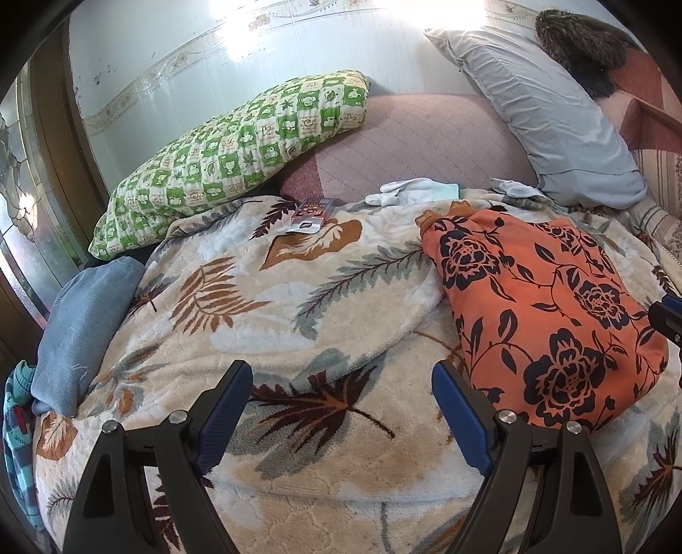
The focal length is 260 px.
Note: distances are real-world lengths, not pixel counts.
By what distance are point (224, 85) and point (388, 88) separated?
50.8 centimetres

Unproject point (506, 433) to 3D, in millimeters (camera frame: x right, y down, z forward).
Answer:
(52, 44, 61)

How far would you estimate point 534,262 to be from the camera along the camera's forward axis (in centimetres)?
21.9

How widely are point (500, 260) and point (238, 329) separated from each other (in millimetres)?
292

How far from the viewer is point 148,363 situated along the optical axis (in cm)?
25.9

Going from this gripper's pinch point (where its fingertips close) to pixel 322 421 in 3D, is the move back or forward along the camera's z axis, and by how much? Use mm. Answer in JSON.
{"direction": "forward", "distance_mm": 65}

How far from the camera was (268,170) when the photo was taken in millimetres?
424

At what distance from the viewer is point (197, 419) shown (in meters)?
0.07

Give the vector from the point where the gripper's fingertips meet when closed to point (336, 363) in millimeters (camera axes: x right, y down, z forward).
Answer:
(-3, 28, 96)

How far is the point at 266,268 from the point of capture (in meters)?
0.37

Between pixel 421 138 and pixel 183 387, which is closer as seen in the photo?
pixel 183 387

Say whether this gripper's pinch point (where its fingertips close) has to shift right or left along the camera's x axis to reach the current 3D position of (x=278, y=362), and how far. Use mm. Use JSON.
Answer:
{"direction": "left", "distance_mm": 59}

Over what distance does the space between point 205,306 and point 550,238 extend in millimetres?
440

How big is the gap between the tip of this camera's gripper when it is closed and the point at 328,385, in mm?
101

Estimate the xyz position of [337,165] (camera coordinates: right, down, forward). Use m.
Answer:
(-0.006, -0.245, 0.460)

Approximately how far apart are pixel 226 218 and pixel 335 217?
22.4 cm

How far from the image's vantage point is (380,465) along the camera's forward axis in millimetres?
159

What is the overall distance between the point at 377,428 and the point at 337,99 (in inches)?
18.26

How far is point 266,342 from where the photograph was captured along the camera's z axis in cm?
26.7

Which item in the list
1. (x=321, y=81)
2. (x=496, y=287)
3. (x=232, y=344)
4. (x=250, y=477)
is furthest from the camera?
(x=321, y=81)

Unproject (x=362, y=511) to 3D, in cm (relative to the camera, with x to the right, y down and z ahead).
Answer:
(1.6, 15.3, 13.5)

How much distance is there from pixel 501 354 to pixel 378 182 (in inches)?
15.81

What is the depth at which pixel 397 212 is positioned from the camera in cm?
40.5

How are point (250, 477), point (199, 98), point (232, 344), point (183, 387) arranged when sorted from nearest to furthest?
point (250, 477), point (183, 387), point (232, 344), point (199, 98)

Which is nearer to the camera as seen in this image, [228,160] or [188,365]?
[188,365]

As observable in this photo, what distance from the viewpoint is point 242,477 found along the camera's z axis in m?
0.16

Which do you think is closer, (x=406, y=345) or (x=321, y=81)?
(x=406, y=345)
